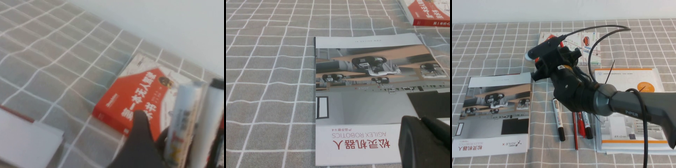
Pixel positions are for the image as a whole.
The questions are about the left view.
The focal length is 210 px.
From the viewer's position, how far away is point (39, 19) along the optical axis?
0.411m

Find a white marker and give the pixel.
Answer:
[182,118]

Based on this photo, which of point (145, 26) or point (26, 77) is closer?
point (26, 77)

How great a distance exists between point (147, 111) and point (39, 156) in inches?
5.77

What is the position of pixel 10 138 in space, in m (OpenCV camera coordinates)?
(-0.102, 0.054, 0.220)

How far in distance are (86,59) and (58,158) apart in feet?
0.603

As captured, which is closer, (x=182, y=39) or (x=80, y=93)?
(x=80, y=93)

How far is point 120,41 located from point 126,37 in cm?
3.3

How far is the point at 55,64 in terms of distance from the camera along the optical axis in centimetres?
32.5

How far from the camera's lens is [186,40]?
0.456 meters

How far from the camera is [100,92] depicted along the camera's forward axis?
309 millimetres

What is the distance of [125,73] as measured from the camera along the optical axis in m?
0.338

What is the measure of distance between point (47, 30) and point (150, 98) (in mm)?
225

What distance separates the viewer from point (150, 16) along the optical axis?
45.6 cm

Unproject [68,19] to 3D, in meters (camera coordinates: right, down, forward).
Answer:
(-0.084, -0.140, 0.443)

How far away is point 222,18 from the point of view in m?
0.410

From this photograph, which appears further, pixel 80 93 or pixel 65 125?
pixel 80 93

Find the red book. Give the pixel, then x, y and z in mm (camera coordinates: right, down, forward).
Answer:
[133, 94], at (34, 12, 303)

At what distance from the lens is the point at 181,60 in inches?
18.19
